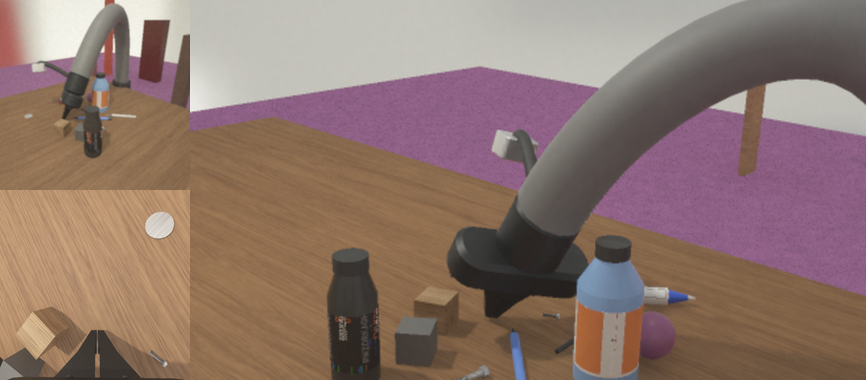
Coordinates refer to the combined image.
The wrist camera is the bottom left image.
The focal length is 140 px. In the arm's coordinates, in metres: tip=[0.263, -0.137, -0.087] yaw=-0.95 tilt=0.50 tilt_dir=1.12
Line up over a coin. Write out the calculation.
Coin: at (159, 225)
Where the gripper would land: (98, 331)
Gap right in the picture ~ 0.060 m
Gap up in the picture ~ 0.106 m
Picture right, in the arm's axes = (cos(yaw), sin(yaw)) = (cos(-0.95), sin(-0.95)) = (0.582, -0.813)
Picture up, in the arm's axes = (-sin(yaw), cos(yaw)) = (0.813, 0.582)
Move = gap right * picture right + gap up * picture up = 0.060 * (0.582, -0.813) + 0.106 * (0.813, 0.582) = (0.121, 0.013) m
Target = tip + move = (0.263, -0.137) + (0.121, 0.013) = (0.384, -0.124) m
Length of the move = sqrt(0.121**2 + 0.013**2) = 0.122 m
Already lined up (within 0.02 m)? 0.122 >= 0.02, so no
